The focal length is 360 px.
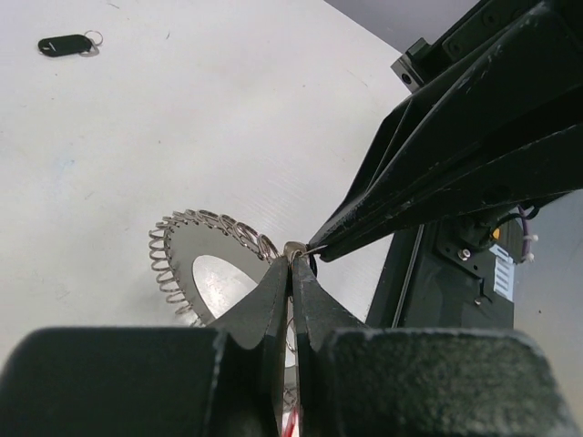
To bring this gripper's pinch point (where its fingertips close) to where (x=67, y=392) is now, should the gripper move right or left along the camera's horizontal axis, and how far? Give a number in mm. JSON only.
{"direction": "left", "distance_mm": 18}

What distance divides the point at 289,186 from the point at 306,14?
333 millimetres

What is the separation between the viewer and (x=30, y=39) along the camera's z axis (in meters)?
0.347

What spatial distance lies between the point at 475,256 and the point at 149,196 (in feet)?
1.203

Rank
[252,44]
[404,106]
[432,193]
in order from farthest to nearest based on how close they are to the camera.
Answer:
1. [252,44]
2. [404,106]
3. [432,193]

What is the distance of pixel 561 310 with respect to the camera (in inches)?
17.27

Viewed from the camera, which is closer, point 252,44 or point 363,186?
point 363,186

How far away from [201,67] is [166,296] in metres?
0.273

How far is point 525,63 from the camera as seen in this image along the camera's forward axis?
0.092 metres

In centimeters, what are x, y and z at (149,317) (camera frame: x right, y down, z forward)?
(-10.9, 7.1, 27.1)

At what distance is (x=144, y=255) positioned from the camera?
0.291 meters

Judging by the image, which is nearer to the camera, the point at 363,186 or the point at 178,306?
the point at 363,186

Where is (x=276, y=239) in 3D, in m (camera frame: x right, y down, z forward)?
(-0.016, 0.015, 0.343)

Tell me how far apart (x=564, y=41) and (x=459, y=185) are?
5.0cm

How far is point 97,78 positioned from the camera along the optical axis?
354 millimetres

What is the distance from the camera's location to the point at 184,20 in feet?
1.450

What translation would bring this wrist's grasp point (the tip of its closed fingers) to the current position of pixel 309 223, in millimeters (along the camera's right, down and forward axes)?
(18, -18, 216)

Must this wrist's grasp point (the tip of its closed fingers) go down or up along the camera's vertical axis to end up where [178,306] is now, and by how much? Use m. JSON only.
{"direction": "down", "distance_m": 0.048}

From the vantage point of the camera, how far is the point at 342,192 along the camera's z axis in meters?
0.401

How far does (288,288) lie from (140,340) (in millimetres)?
93

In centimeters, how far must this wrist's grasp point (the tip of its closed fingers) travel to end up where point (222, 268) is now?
16.3

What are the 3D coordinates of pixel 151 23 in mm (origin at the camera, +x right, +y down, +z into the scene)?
(-168, -238, 418)

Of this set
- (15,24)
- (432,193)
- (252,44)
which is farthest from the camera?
(252,44)

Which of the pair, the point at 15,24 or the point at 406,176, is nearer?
the point at 406,176

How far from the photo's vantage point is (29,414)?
0.096ft

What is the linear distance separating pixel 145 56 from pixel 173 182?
0.165m

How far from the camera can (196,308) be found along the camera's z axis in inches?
11.13
